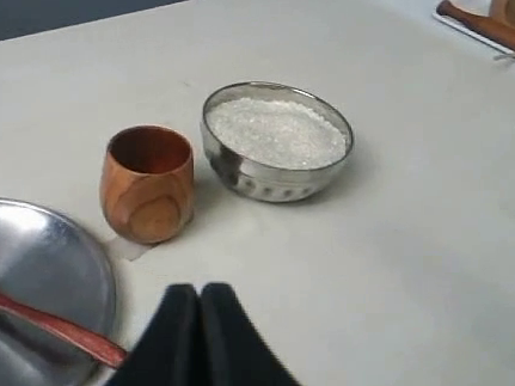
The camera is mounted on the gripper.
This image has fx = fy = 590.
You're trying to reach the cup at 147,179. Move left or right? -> left
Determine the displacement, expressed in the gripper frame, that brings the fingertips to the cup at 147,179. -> 1.3 in to the left, 3.3 in down, 11.8 in forward
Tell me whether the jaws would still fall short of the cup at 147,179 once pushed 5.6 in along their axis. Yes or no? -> Yes
